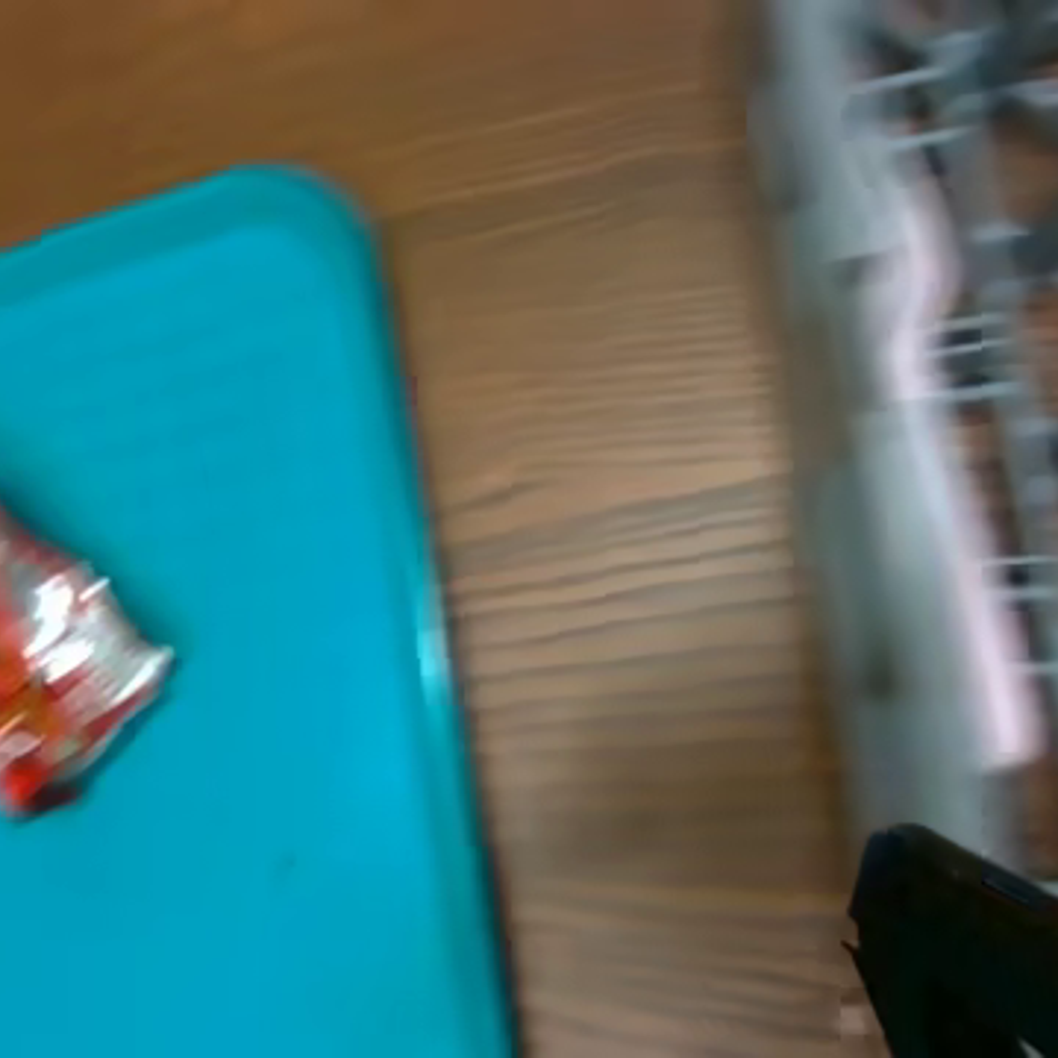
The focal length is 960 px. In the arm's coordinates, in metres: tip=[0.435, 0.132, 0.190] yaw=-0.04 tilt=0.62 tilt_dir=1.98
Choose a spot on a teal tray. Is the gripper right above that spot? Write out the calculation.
Teal tray: at (145, 365)
Spot straight below the gripper: (606, 723)
Error right in the picture ~ -0.161 m
Error up in the picture ~ 0.121 m
Picture right, in the arm's axes = (cos(yaw), sin(yaw)) = (cos(-0.04), sin(-0.04)) = (0.999, -0.040)
Picture up, in the arm's axes = (-sin(yaw), cos(yaw)) = (0.040, 0.999)
Move = error right * picture right + error up * picture up = -0.161 * (0.999, -0.040) + 0.121 * (0.040, 0.999) = (-0.156, 0.127) m
Target = tip + move = (0.435, 0.132) + (-0.156, 0.127) = (0.279, 0.259) m
Length of the move = sqrt((-0.156)**2 + 0.127**2) = 0.201 m
Lined up (within 0.02 m)? 0.201 >= 0.02, so no
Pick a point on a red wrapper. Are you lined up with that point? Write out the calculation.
Red wrapper: at (42, 671)
Spot straight below the gripper: (606, 723)
Error right in the picture ~ -0.181 m
Error up in the picture ~ 0.012 m
Picture right, in the arm's axes = (cos(yaw), sin(yaw)) = (cos(-0.04), sin(-0.04)) = (0.999, -0.040)
Picture up, in the arm's axes = (-sin(yaw), cos(yaw)) = (0.040, 0.999)
Move = error right * picture right + error up * picture up = -0.181 * (0.999, -0.040) + 0.012 * (0.040, 0.999) = (-0.180, 0.019) m
Target = tip + move = (0.435, 0.132) + (-0.180, 0.019) = (0.255, 0.151) m
Length of the move = sqrt((-0.180)**2 + 0.019**2) = 0.181 m
Lined up (within 0.02 m)? 0.181 >= 0.02, so no
